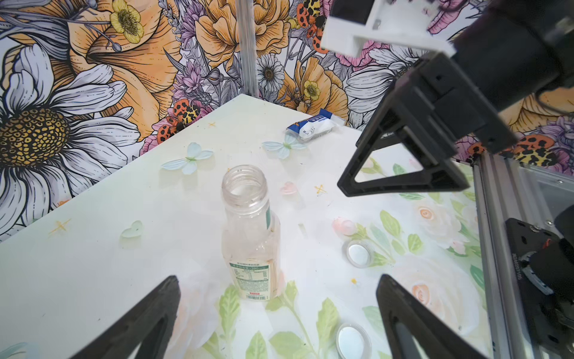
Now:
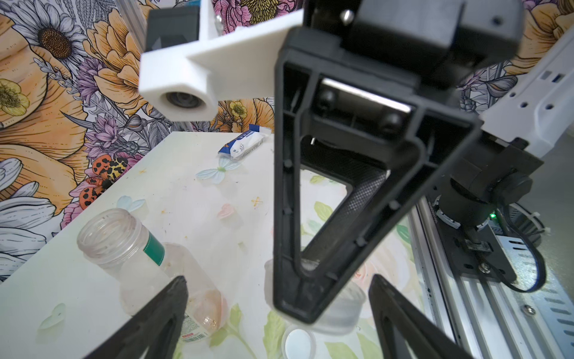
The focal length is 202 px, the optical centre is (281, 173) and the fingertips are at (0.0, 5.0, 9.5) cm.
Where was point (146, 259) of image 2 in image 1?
[263, 220]
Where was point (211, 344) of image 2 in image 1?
[266, 307]
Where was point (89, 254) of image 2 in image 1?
[229, 201]
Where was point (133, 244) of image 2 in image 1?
[263, 206]
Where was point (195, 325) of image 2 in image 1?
[266, 288]
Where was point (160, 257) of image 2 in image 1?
[269, 221]
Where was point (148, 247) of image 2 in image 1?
[267, 210]
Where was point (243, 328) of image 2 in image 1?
[298, 305]
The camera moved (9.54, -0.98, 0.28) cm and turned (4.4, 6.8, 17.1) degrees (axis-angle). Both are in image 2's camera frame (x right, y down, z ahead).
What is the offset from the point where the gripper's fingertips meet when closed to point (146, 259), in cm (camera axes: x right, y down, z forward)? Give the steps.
Same point in image 1: (263, 220)
Lens distortion: small
Without the rotation = (263, 220) rotated by (-4.4, -6.8, -17.1) degrees = (256, 244)
Parallax in x = 256 - 146 = 110 px
Pixels from centre = 256 - 281 = -25 px
Depth = (focal length * move right - pixels from centre * move ahead) / parallax = (202 * 9.54 - (-25) * 0.28) / 110 = (1927.08 - (-7)) / 110 = 1934.08 / 110 = 17.6 cm
Right of the camera: about -11.8 cm
Down from the camera: about 7.0 cm
From the fingertips = (right, down, depth) - fingertips = (-11.8, 7.0, 17.6) - (0.0, 5.0, 9.5) = (-11.8, 2.0, 8.1) cm
Would closing now pinch that exact spot? no
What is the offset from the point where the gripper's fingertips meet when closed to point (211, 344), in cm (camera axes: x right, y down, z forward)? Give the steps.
Same point in image 1: (266, 307)
Lens distortion: small
Without the rotation = (266, 307) rotated by (-4.4, -6.8, -17.1) degrees = (286, 333)
Parallax in x = 286 - 211 = 75 px
Pixels from centre = 286 - 281 = 5 px
Depth = (focal length * move right - pixels from centre * move ahead) / parallax = (202 * 9.54 - 5 * 0.28) / 75 = (1927.08 - 1.4) / 75 = 1925.68 / 75 = 25.7 cm
Right of the camera: about -8.9 cm
Down from the camera: about 20.4 cm
From the fingertips = (right, down, depth) - fingertips = (-8.9, 20.4, 25.7) - (0.0, 5.0, 9.5) = (-8.9, 15.4, 16.2) cm
Would closing now pinch that exact spot? no
